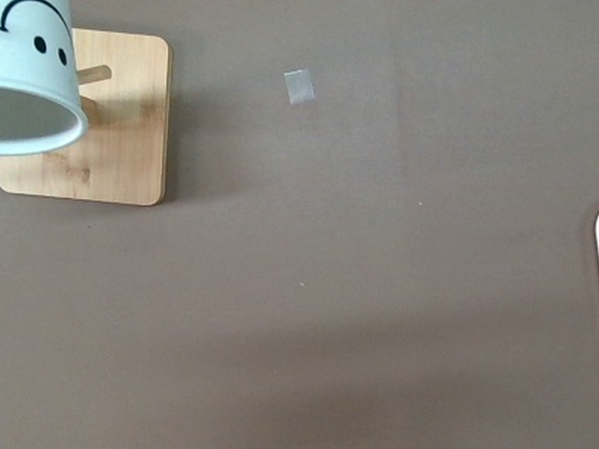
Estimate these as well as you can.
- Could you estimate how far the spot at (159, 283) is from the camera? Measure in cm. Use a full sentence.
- Looking through the camera, the spot at (159, 283) is about 59.2 cm away.
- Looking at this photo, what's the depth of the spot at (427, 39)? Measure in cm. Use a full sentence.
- In this image, the depth of the spot at (427, 39) is roughly 55.7 cm.
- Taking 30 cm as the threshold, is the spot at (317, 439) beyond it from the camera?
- Yes
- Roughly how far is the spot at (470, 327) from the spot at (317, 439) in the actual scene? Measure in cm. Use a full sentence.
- The segment joining the spot at (470, 327) and the spot at (317, 439) has a length of 19.5 cm.
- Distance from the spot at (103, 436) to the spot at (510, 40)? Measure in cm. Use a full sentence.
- The actual distance between the spot at (510, 40) and the spot at (103, 436) is close to 57.1 cm.
